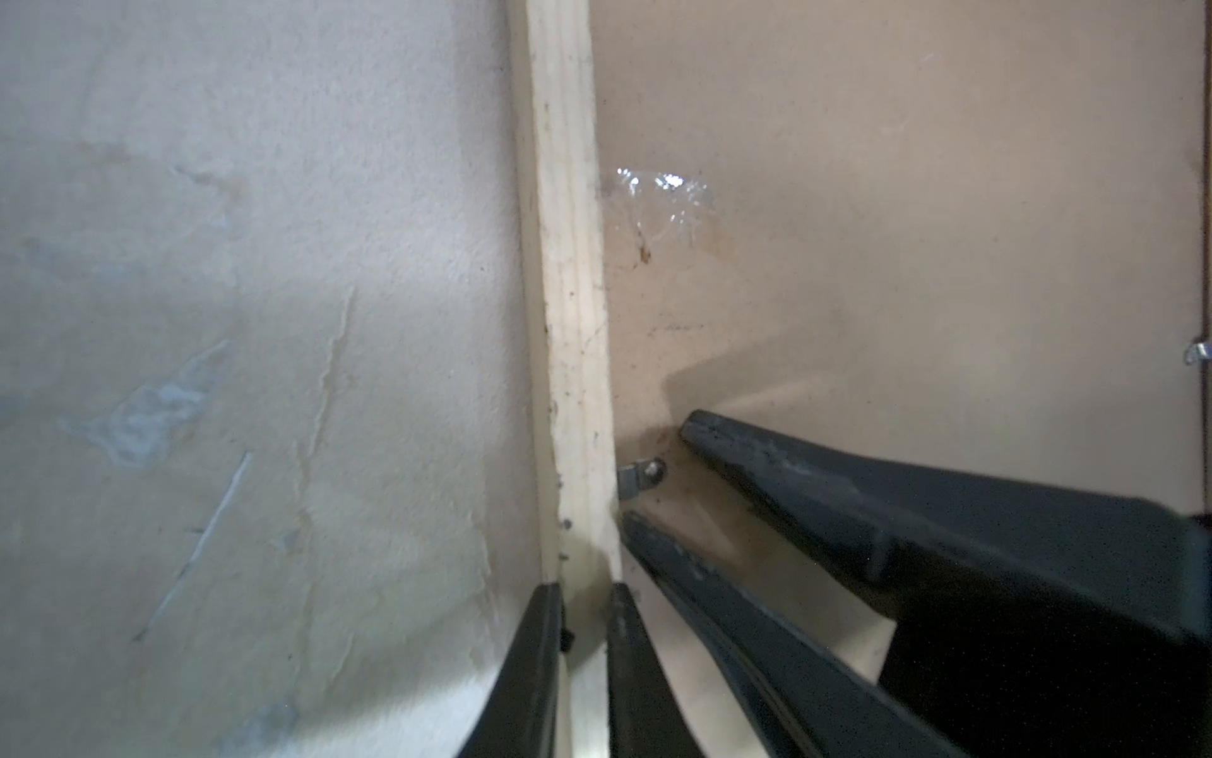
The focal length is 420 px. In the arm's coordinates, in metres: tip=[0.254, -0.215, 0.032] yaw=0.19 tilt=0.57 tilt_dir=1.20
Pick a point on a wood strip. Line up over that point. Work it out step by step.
Wood strip: pixel (570, 475)
Where the gripper would land: (580, 611)
Gap right in the image ≈ -0.003 m
Gap up in the image ≈ 0.029 m
Image right, in the arm's axes = (cos(yaw), sin(yaw)) = (cos(0.19), sin(0.19)) = (0.982, 0.189)
Image up, in the arm's axes = (-sin(yaw), cos(yaw)) = (-0.189, 0.982)
Move = gap right × image right + gap up × image up = -0.003 × (0.982, 0.189) + 0.029 × (-0.189, 0.982) = (-0.008, 0.028) m
New position = tip + move = (0.254, -0.215) + (-0.008, 0.028) = (0.246, -0.187) m
Length of the move = √((-0.008)² + 0.028²) = 0.029 m
Lined up before the move (within 0.02 m)? 0.029 ≥ 0.02, so no
